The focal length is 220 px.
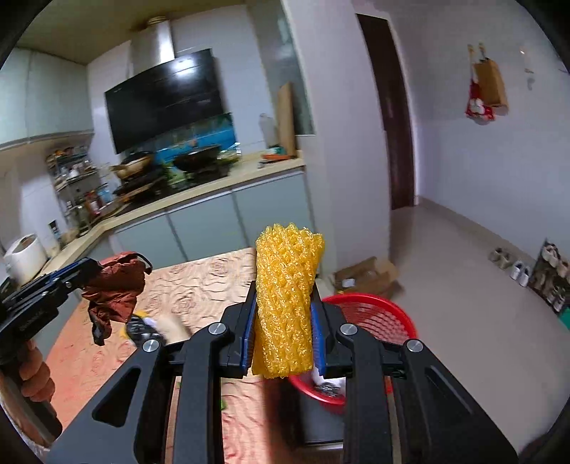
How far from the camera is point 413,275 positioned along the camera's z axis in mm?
1211

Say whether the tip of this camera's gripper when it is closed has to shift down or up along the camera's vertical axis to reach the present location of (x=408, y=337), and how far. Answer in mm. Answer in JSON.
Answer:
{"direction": "down", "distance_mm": 122}

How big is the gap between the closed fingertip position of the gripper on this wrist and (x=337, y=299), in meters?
0.270

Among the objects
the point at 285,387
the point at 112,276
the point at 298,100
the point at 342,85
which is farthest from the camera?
the point at 298,100

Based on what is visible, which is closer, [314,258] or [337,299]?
[314,258]

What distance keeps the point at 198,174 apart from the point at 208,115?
0.409 meters

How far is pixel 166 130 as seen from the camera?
1.206 meters

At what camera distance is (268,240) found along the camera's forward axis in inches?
4.77

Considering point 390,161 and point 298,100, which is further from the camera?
point 390,161

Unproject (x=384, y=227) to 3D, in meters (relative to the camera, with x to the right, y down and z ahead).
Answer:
(0.508, -0.034, 1.019)

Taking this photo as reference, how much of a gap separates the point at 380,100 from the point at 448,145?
72.8cm

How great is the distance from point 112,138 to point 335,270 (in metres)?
1.695

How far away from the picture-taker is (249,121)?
4.603 feet

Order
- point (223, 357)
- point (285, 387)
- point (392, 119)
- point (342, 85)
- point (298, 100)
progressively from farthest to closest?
point (392, 119), point (298, 100), point (342, 85), point (285, 387), point (223, 357)

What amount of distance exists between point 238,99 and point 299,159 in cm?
74.8

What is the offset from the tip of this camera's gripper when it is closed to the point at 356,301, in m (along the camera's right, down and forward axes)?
(0.130, 0.082, 0.236)

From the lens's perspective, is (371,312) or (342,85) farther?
(342,85)

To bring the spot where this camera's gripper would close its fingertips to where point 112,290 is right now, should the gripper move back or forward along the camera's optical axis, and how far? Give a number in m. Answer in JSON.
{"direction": "forward", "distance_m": 0.027}

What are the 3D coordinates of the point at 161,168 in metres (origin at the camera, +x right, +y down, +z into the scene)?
(-0.858, -0.466, 1.331)

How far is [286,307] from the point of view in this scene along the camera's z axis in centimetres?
9.7

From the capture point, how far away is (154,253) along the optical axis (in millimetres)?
1076

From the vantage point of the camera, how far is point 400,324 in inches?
11.75

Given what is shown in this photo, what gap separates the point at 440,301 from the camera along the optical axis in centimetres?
97.1

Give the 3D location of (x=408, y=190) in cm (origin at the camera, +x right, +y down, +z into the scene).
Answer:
(130.7, -45.8, 199.4)

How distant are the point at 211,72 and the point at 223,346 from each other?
157.5 centimetres

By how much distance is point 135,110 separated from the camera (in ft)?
3.464

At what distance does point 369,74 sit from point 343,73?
12.7 centimetres
